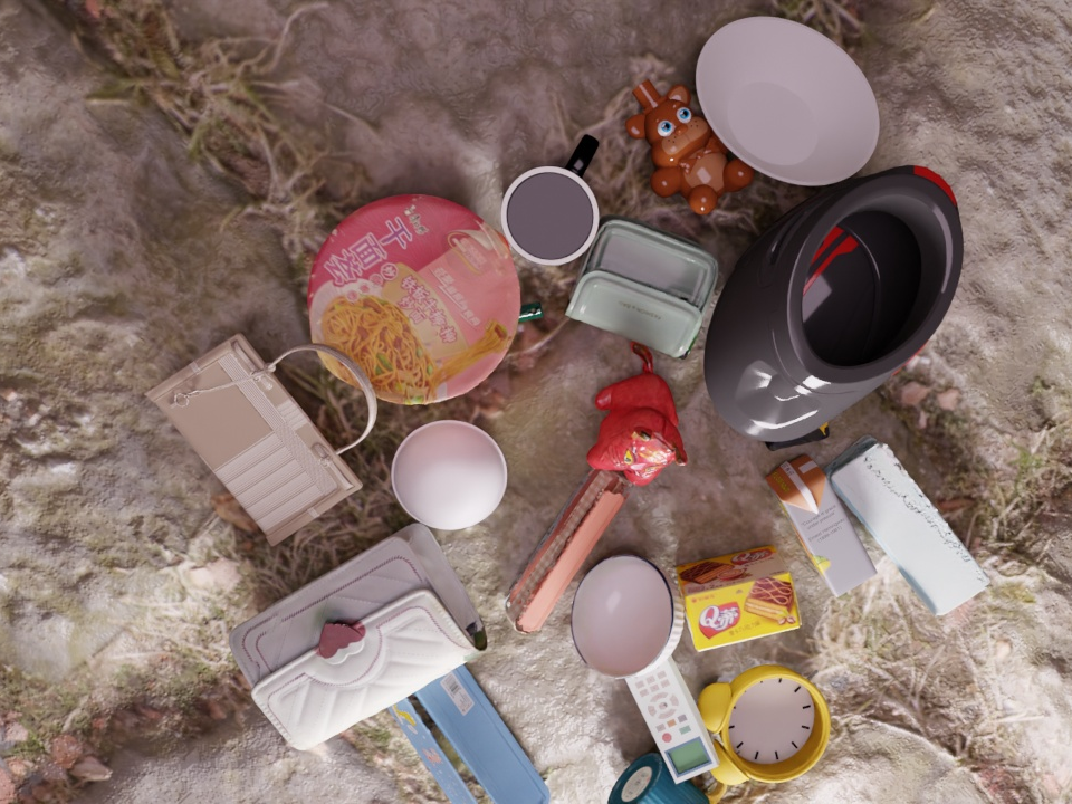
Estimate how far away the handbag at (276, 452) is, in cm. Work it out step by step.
Opposite edges: (218, 345), (346, 497)
Physical span across the line of sight ~ 17.3 cm
Span in pixels = sqrt((346 - 218)**2 + (497 - 345)**2) = 199 px
Focal length ~ 1020 px
Depth = focal length * physical span / span in pixels = 1020 * 17.3 / 199 = 88.7 cm
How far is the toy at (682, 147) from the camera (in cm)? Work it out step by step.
Opposite edges: (632, 90), (720, 197)
Physical span across the line of sight ~ 12.4 cm
Span in pixels = sqrt((720 - 632)**2 + (197 - 90)**2) = 139 px
Depth = focal length * physical span / span in pixels = 1020 * 12.4 / 139 = 91.0 cm
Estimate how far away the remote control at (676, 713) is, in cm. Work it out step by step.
Opposite edges: (649, 668), (700, 774)
Physical span across the line of sight ~ 11.8 cm
Span in pixels = sqrt((700 - 649)**2 + (774 - 668)**2) = 118 px
Depth = focal length * physical span / span in pixels = 1020 * 11.8 / 118 = 102.0 cm
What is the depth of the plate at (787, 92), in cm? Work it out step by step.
Opposite edges: (698, 101), (876, 101)
Physical span across the line of sight ~ 15.8 cm
Span in pixels = 876 - 698 = 178 px
Depth = focal length * physical span / span in pixels = 1020 * 15.8 / 178 = 90.5 cm
